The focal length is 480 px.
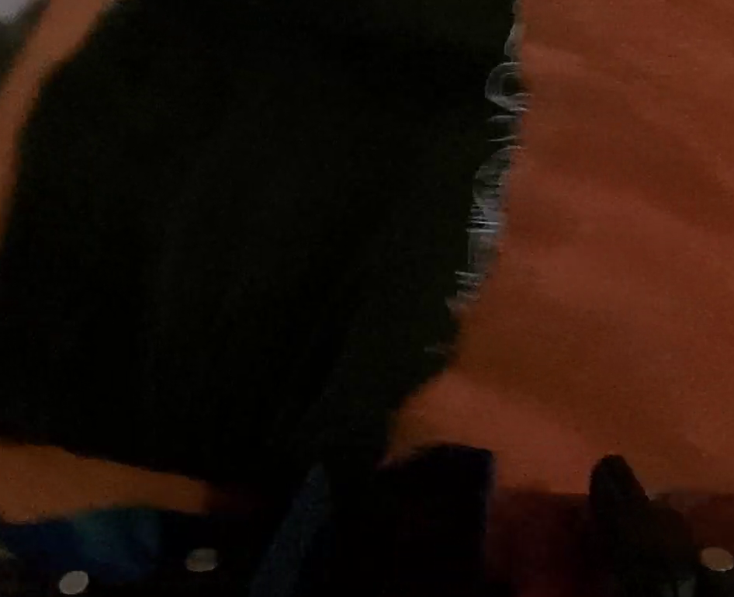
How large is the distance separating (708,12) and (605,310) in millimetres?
169

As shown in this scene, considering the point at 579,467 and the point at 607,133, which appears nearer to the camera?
the point at 579,467

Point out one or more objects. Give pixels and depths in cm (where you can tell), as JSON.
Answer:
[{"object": "black garment", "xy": [275, 162]}, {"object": "orange bed", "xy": [732, 201], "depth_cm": 13.1}]

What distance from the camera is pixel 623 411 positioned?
126 mm

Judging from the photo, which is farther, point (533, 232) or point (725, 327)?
point (533, 232)

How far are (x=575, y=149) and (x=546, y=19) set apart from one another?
0.267 feet

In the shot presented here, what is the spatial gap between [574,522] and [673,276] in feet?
0.28

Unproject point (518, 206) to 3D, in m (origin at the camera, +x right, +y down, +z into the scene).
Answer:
(0.053, -0.033, 0.161)

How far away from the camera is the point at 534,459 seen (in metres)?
0.13

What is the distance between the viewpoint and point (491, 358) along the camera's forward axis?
0.15 metres

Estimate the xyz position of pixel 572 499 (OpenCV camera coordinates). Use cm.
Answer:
(5.8, 5.9, 12.1)

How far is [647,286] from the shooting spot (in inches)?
5.36

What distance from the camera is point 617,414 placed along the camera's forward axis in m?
0.13

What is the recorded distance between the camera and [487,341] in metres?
0.15

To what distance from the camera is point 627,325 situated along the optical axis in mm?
135

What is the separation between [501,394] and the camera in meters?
0.14

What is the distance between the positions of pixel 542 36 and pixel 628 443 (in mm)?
178
